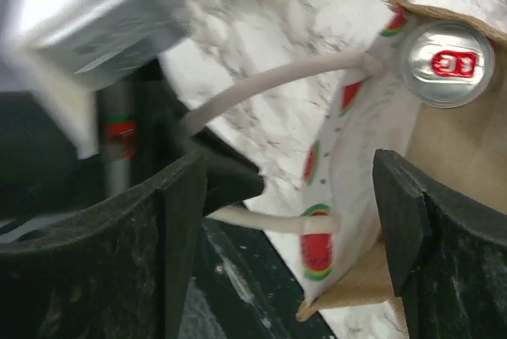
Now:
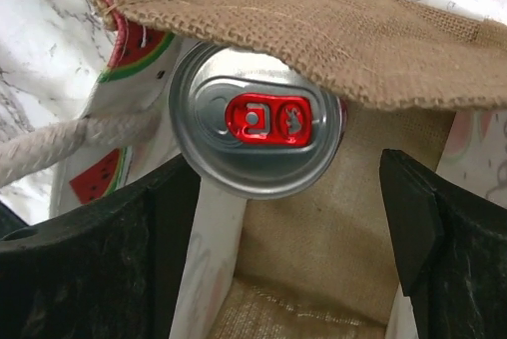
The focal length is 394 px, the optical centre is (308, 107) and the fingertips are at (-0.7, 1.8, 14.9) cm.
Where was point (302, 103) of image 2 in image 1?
[474, 56]
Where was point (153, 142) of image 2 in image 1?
[381, 81]
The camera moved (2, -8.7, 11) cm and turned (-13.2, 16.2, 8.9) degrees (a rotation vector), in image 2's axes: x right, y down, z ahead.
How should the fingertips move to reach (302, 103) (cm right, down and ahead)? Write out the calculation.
In image 1: (474, 56)
Lens distortion: small
Corrected for the turn = (474, 56) rotated by (13.2, -16.2, -8.9) degrees = (344, -51)
Parallax in y = -51 - 103 = -154 px
Pixels from centre = -51 - 107 = -158 px
Depth = (focal length · move down - pixels from centre · move ahead) / parallax = (394 · (-8.7) - (-158) · 11) / (-154) = (-3427.8 - (-1738)) / (-154) = -1689.8 / (-154) = 11.0 cm
Right of the camera = (x - centre x) · depth / focal length = (302 - 308) · 11.0 / 394 = -0.2 cm
Down from the camera = (y - centre y) · depth / focal length = (103 - 107) · 11.0 / 394 = -0.1 cm
Offset = (right, down, depth) - fingertips = (-0.2, -0.1, 11.0) - (-0.7, 1.8, 14.9) = (0.5, -1.9, -3.9) cm
Would the fingertips close on that exact spot? no
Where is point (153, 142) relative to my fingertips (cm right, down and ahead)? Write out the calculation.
In image 1: (381, 81)
Lens distortion: small
Corrected for the turn = (381, 81) rotated by (13.2, -16.2, -8.9) degrees = (257, -15)
Parallax in y = -15 - 142 = -157 px
Pixels from centre = -15 - 107 = -122 px
Depth = (focal length · move down - pixels from centre · move ahead) / parallax = (394 · (-8.7) - (-122) · 11) / (-157) = (-3427.8 - (-1342)) / (-157) = -2085.8 / (-157) = 13.3 cm
Right of the camera = (x - centre x) · depth / focal length = (153 - 308) · 13.3 / 394 = -5.2 cm
Down from the camera = (y - centre y) · depth / focal length = (142 - 107) · 13.3 / 394 = 1.2 cm
Offset = (right, down, depth) - fingertips = (-5.2, 1.2, 13.3) - (-0.7, 1.8, 14.9) = (-4.5, -0.6, -1.6) cm
Would the fingertips close on that exact spot? maybe
